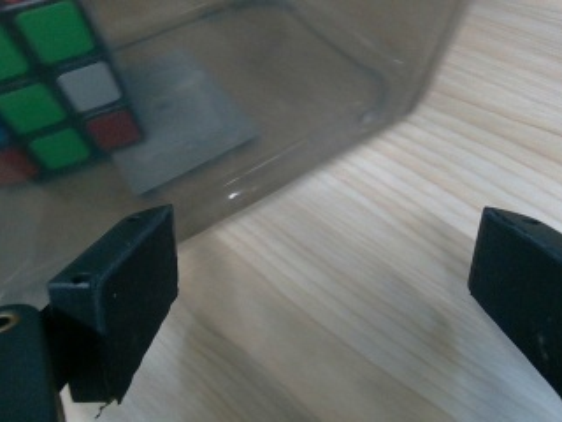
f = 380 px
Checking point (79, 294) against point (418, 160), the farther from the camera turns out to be point (418, 160).
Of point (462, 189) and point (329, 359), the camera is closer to point (329, 359).
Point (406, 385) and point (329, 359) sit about 2.1 cm from each other.
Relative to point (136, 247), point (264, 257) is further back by 5.1 cm.
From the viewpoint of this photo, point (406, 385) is 10.1 cm away.
